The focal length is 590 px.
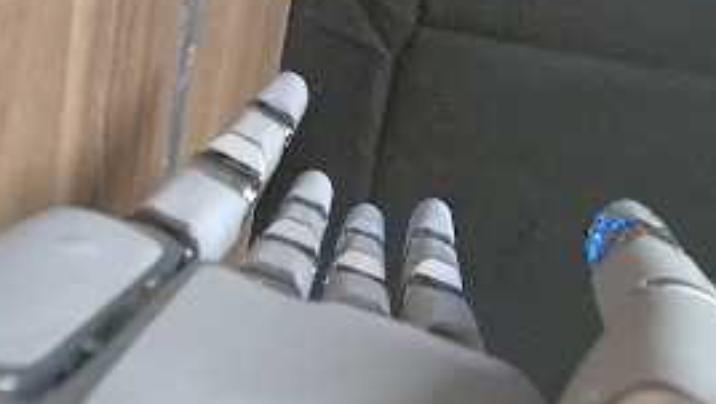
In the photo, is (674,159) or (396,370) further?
(674,159)

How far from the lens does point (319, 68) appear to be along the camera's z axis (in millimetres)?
501

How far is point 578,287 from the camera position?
0.573 m

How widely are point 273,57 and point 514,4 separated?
0.201m

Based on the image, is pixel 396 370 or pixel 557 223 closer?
pixel 396 370

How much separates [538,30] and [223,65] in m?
0.295

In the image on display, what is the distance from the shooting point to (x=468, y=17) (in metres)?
0.481

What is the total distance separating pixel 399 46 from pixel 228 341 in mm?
448

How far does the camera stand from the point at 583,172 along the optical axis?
0.529 meters

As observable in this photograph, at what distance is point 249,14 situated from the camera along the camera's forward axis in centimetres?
33.1

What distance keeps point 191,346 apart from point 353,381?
0.018 metres

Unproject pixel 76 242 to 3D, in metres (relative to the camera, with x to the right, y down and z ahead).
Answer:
(-0.034, 0.004, 0.075)

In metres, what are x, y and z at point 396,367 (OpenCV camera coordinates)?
(0.005, 0.018, 0.070)

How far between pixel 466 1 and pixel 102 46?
371 mm

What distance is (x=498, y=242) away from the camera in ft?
1.830

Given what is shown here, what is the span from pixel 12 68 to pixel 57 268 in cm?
7.1

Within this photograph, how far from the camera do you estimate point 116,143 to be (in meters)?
0.186

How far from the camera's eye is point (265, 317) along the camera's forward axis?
0.238 feet

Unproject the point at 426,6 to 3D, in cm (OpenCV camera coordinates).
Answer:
(5.8, -15.0, 48.0)

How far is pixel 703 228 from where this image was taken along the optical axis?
0.546m
